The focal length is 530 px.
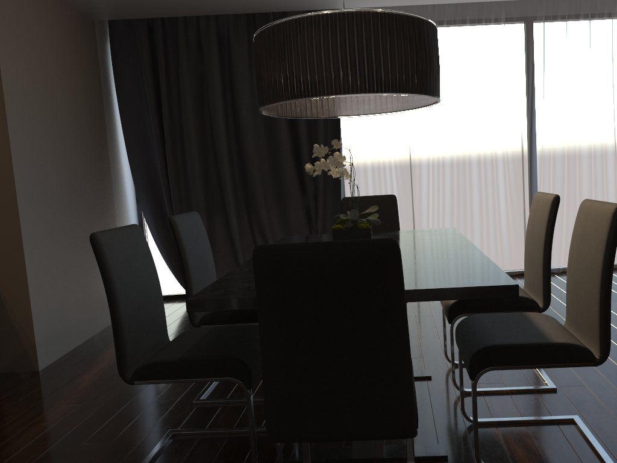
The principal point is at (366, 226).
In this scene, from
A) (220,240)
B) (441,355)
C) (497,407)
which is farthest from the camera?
(220,240)

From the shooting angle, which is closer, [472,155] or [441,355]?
[441,355]

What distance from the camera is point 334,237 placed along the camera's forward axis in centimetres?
206

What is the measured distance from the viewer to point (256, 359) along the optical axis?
2040 mm

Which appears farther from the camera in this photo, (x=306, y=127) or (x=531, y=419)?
(x=306, y=127)

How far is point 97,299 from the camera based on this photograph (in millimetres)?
4150

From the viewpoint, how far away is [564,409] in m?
2.42

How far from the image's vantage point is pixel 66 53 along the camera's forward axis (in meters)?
3.92

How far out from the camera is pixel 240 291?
1753 mm

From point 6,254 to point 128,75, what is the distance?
2.15 metres

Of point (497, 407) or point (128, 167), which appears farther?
point (128, 167)

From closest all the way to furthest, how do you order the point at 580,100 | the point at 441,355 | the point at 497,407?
the point at 497,407
the point at 441,355
the point at 580,100

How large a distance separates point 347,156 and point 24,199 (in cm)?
267

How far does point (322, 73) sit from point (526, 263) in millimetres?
1577

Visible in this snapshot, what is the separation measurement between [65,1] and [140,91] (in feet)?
3.30

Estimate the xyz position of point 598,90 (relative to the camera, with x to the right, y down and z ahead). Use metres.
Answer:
(2.24, -1.31, 5.12)

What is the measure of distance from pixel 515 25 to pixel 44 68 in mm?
3959

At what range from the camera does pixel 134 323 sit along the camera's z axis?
204 centimetres

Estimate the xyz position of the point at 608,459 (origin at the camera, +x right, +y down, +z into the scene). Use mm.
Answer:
(898, 866, 1968)

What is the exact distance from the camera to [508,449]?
6.91ft

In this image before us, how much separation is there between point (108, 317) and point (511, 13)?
14.7ft

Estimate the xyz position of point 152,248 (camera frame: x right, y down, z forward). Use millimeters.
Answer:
(-2082, 212, 5141)

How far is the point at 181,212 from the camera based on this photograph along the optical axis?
4.78 m
